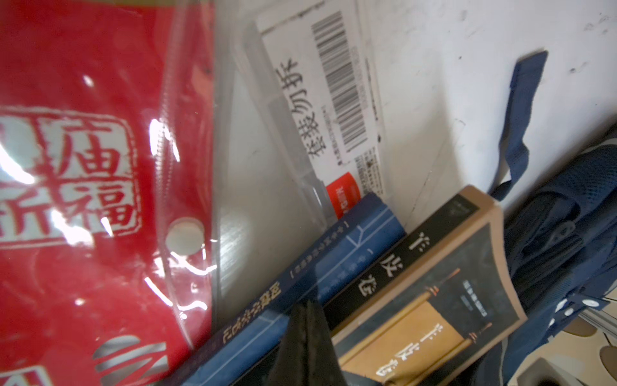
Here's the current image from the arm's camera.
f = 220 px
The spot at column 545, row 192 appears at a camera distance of 21.0 cm.
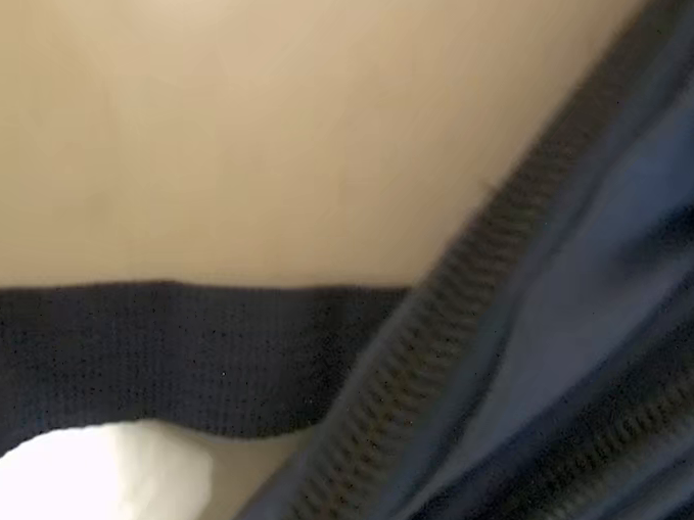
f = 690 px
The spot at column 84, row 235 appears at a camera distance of 9.6 cm.
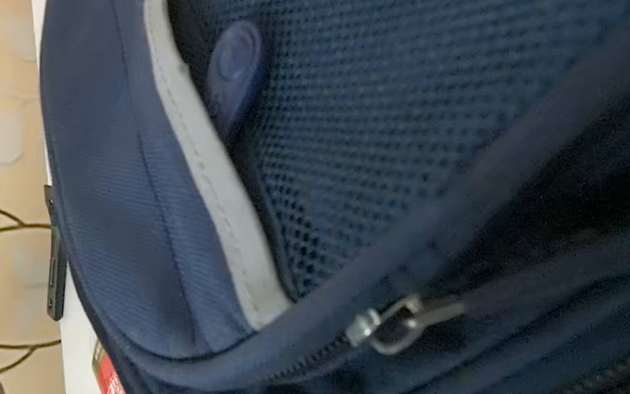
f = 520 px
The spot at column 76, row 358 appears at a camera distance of 51.7 cm.
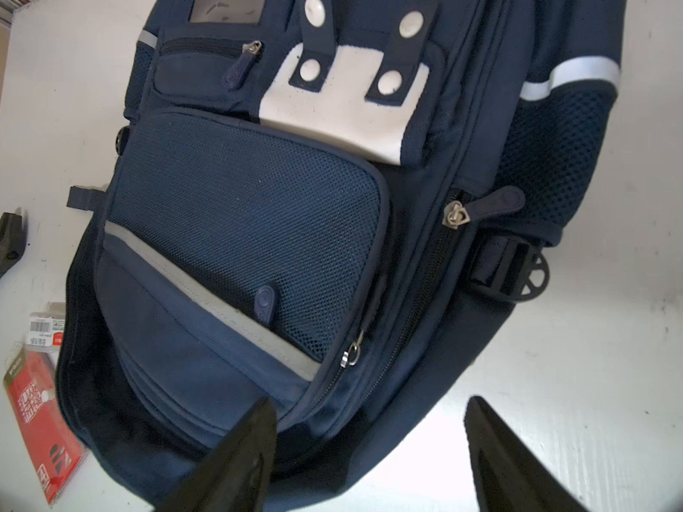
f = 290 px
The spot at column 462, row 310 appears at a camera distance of 14.5 cm.
